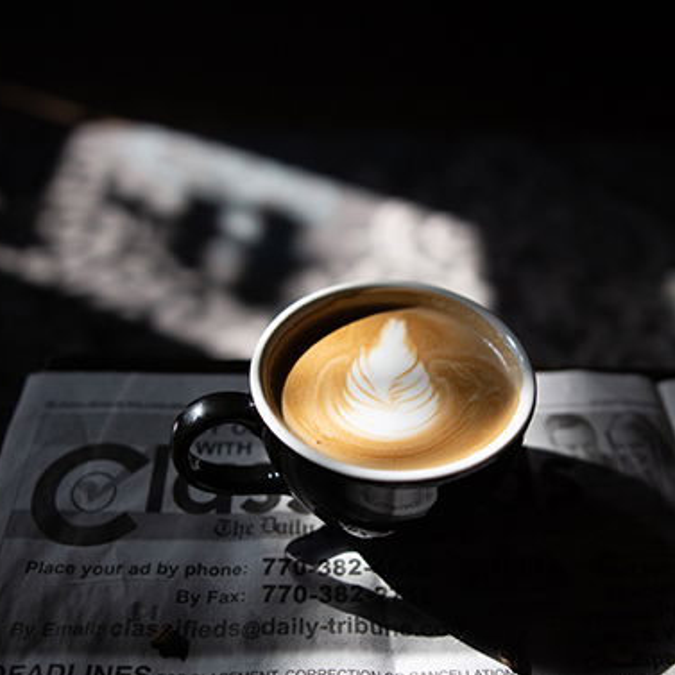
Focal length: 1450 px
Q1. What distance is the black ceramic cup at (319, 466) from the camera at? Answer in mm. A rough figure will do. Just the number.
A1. 458

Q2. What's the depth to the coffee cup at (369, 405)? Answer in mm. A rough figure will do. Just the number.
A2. 499

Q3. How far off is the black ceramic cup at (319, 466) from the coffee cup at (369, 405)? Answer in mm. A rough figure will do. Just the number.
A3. 48

